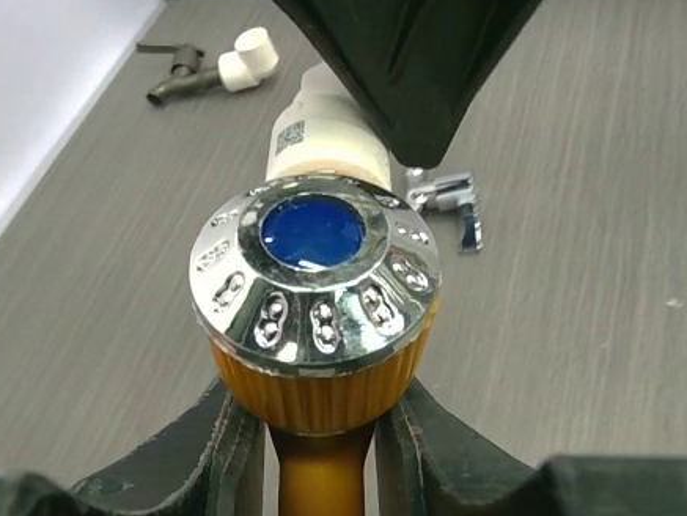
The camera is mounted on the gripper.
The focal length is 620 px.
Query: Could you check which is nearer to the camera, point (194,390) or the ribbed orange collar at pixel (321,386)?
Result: ribbed orange collar at pixel (321,386)
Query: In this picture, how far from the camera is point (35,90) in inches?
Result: 26.6
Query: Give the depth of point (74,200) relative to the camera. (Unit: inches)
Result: 24.1
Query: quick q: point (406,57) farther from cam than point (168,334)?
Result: No
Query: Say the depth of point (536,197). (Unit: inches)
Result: 18.8
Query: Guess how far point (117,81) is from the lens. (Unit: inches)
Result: 28.3
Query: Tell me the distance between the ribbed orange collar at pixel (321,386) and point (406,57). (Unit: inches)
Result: 3.7
